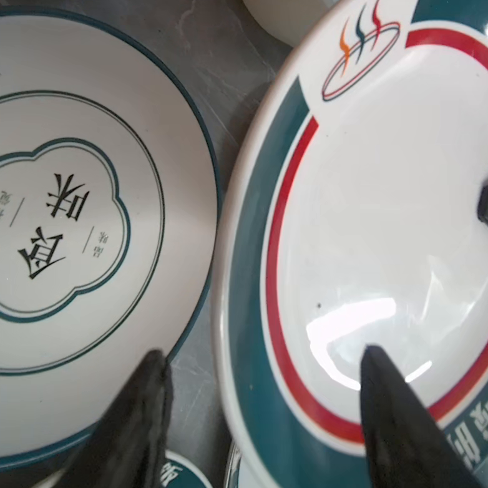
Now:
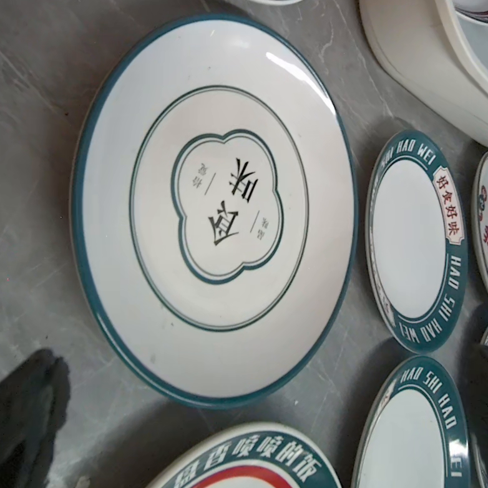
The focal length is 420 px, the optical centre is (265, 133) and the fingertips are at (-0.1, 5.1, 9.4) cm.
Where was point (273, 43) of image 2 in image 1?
[86, 29]
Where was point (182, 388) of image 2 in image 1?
out of view
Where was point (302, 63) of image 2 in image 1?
[128, 44]
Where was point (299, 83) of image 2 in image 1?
[136, 67]
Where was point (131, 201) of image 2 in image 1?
out of view
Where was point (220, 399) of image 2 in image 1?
[37, 450]
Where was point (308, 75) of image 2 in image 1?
[142, 56]
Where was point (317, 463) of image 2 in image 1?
[177, 469]
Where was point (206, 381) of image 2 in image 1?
[18, 435]
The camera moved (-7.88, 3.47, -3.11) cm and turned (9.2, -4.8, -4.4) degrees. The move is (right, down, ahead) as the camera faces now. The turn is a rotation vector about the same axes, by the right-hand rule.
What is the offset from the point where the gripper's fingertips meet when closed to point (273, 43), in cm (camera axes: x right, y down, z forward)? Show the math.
Same point in image 1: (86, 29)
Lens distortion: small
With the camera's turn undone = (86, 29) rotated by (-9.2, 4.8, 4.4) degrees = (136, 89)
Parallax in x = 136 − 273 = -137 px
Pixels from centre = 136 − 265 = -129 px
Depth = (focal length × move right − pixels from centre × move ahead) ÷ parallax = (420 × (-7.88) − (-129) × (-3.11)) ÷ (-137) = (-3309.6 − 401.19) ÷ (-137) = -3710.79 ÷ (-137) = 27.1 cm
Right of the camera ≈ 0.6 cm
Down from the camera ≈ -5.4 cm
From the fingertips = (right, down, depth) − fingertips = (0.6, -5.4, 27.1) − (-0.1, 5.1, 9.4) = (0.7, -10.5, 17.7) cm
Would the fingertips close on that exact spot? no
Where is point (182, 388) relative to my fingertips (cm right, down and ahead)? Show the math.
Same point in image 1: out of view, so can't triangulate
Estimated depth ≈ 19.7 cm
Right of the camera ≈ -3.9 cm
Down from the camera ≈ 11.2 cm
From the fingertips = (right, down, depth) − fingertips = (-3.9, 11.2, 19.7) − (-0.1, 5.1, 9.4) = (-3.8, 6.1, 10.3) cm
Would the fingertips close on that exact spot? no
